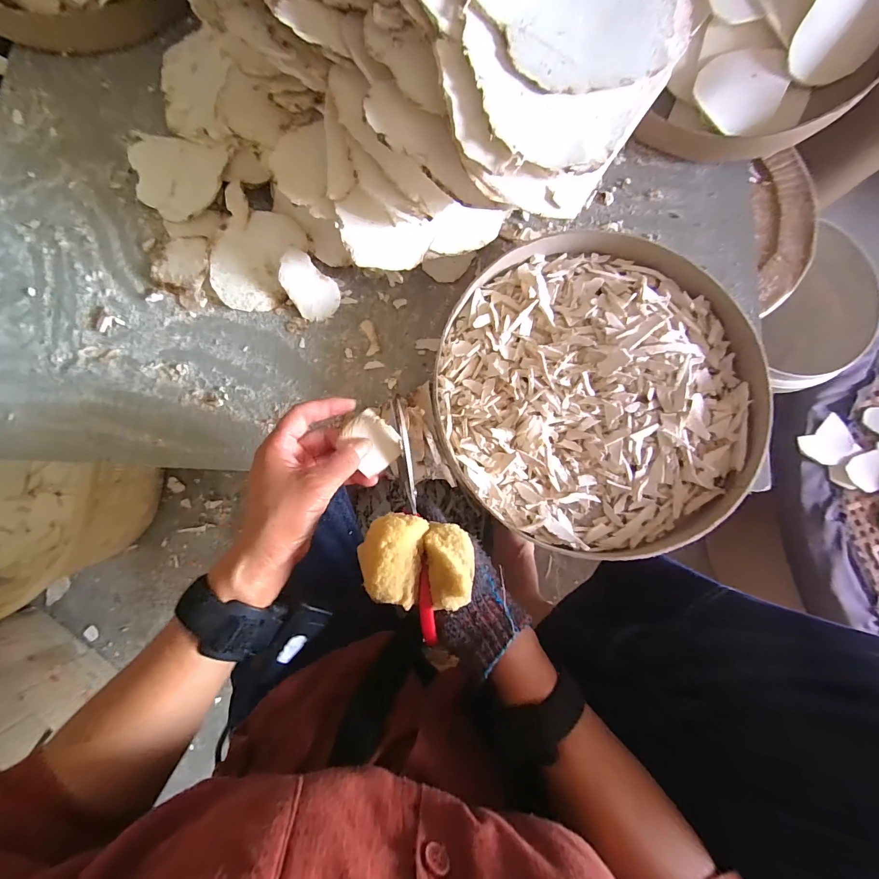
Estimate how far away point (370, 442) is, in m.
0.318
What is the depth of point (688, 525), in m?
0.349
